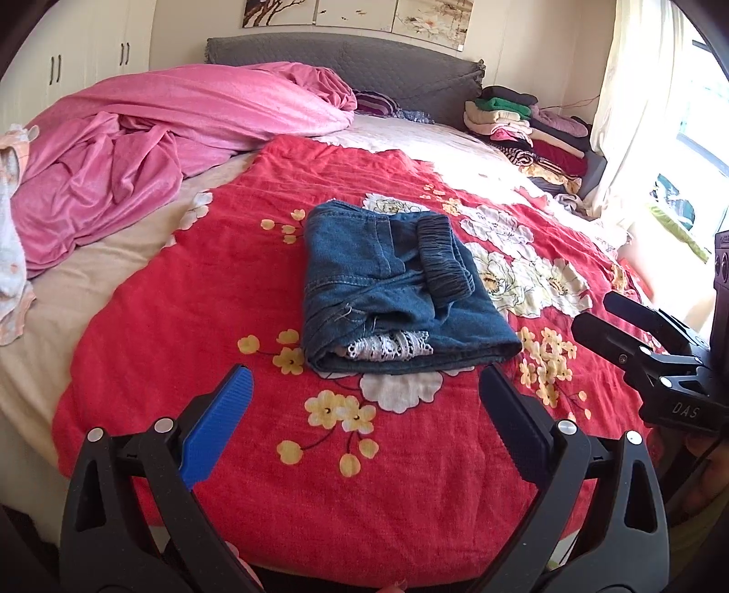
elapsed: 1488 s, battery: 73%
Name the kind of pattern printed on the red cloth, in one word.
Floral
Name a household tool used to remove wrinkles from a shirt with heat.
A clothes iron
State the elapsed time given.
1488 s
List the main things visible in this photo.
A bed with a red cloth, folded denim clothing, a pink cover, a stack of clothes, a curtain, wall pictures and gripper parts.
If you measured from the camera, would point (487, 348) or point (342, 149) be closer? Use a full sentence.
Depth-wise, of point (487, 348) and point (342, 149), the nearer is point (487, 348).
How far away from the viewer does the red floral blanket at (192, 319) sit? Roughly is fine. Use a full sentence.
Relative to the camera, the red floral blanket at (192, 319) sits at a depth of 0.21 metres.
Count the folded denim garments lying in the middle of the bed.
One
